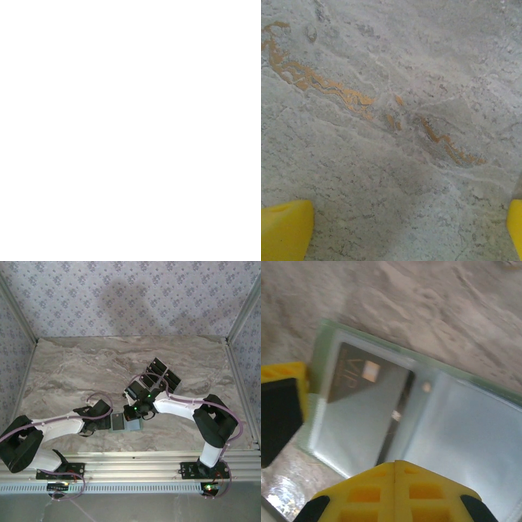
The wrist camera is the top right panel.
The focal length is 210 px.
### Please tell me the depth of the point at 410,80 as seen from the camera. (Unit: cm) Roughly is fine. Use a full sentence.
The distance between the lens and the point at 410,80 is 9 centimeters.

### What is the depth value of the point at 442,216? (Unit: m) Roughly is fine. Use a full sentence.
The camera sees the point at 442,216 at a depth of 0.09 meters.

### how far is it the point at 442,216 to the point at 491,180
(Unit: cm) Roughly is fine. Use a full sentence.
The straight-line distance between the point at 442,216 and the point at 491,180 is 3 centimeters.

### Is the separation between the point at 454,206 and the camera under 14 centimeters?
yes

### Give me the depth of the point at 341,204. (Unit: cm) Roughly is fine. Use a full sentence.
The distance between the lens and the point at 341,204 is 10 centimeters.

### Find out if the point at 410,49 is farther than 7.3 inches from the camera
no

